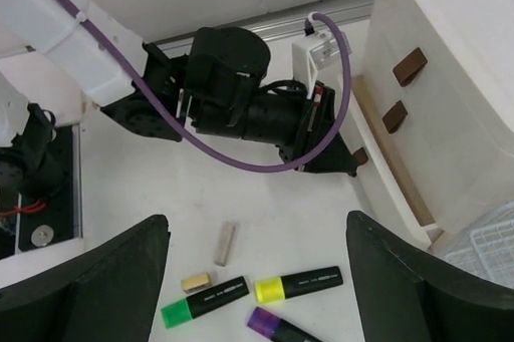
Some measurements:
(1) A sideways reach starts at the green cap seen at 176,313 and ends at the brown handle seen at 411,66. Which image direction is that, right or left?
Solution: Right.
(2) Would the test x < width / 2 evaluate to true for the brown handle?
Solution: No.
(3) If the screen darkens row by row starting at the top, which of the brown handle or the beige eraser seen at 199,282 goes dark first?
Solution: The brown handle.
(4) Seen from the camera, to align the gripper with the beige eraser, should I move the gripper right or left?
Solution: Left.
